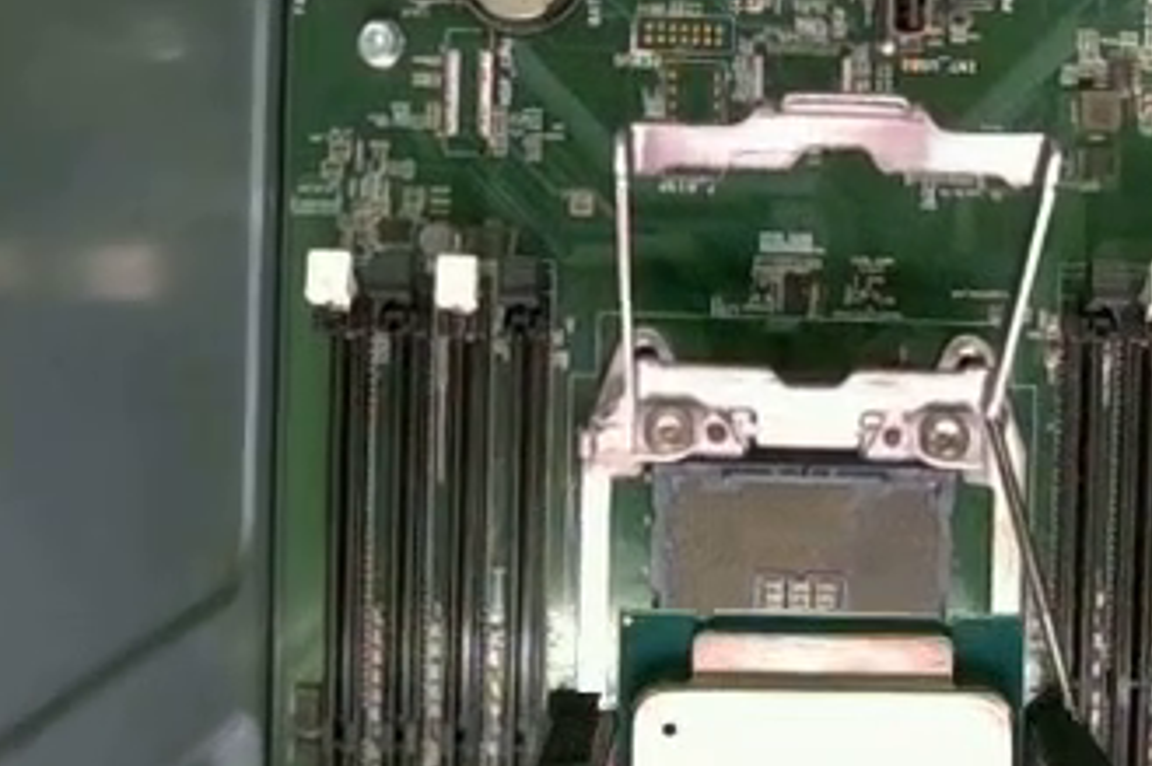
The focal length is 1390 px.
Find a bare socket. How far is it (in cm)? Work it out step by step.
Position in the image: (800, 533)
Opposite edges: (653, 536), (982, 536)
Span in the image = 982 − 653 = 329 px
Physical span ≈ 5.6 cm
Depth = focal length × physical span / span in the image = 1390 × 5.6 / 329 = 23.7 cm
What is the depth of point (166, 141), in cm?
19.2
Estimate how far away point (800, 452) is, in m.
0.234
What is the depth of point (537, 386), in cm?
23.5
